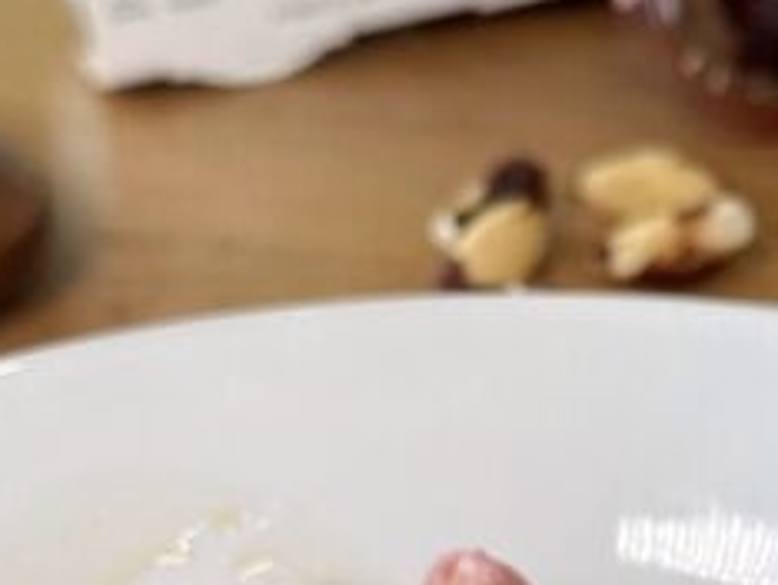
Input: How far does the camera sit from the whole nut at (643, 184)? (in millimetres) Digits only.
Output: 548
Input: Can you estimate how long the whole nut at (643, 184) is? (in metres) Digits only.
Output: 0.021
